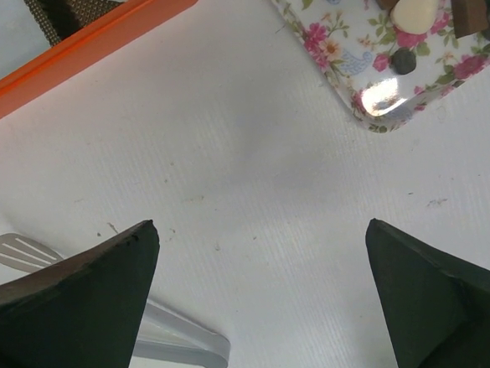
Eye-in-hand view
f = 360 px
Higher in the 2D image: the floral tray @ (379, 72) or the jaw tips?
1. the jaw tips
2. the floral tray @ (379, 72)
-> 2. the floral tray @ (379, 72)
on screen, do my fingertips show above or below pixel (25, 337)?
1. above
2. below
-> 1. above
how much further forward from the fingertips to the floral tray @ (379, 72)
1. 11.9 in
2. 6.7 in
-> 2. 6.7 in
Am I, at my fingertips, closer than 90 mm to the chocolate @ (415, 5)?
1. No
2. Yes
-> 1. No
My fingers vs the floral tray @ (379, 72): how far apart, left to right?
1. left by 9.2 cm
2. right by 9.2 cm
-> 2. right by 9.2 cm
